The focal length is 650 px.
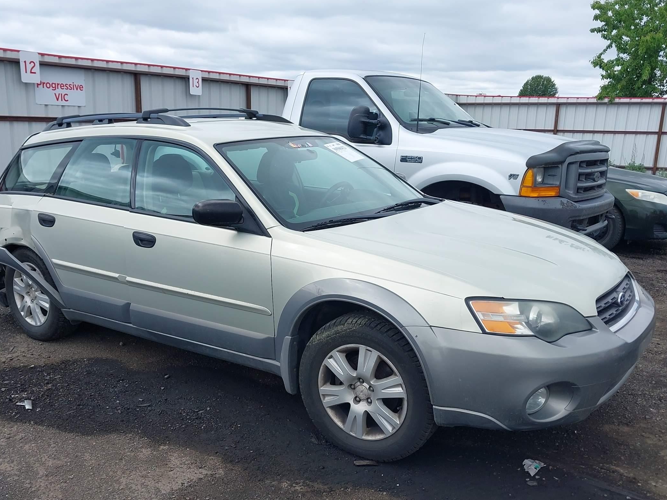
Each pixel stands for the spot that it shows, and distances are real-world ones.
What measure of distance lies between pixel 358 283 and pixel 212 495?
1.24m

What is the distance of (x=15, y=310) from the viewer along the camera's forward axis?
518 centimetres

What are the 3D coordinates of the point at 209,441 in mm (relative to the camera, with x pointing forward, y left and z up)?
(3586, 694, -1070)

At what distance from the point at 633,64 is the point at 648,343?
32180mm

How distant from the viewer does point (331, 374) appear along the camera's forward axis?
3413 millimetres

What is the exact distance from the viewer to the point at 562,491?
10.2 feet

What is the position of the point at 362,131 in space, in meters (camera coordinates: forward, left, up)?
(6.56, -0.29, 1.19)

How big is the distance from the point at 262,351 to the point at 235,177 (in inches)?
40.9

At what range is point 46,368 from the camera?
459 cm

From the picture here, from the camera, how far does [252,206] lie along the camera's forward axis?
3.71m

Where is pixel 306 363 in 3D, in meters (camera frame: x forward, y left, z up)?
(3.42, 0.15, -0.60)

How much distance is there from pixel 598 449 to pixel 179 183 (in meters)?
2.90

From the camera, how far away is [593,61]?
108ft

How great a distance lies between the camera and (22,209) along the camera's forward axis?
4.90m

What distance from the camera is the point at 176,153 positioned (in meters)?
4.16

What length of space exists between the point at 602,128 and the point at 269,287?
1943 centimetres

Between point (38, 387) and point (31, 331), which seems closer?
point (38, 387)

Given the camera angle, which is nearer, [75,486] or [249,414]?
[75,486]

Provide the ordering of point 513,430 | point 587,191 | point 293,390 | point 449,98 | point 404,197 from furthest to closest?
point 449,98
point 587,191
point 404,197
point 293,390
point 513,430

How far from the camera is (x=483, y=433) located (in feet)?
12.2

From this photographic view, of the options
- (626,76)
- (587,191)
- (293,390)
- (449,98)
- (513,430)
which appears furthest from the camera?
(626,76)

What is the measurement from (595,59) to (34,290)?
109 feet

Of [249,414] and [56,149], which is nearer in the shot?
[249,414]
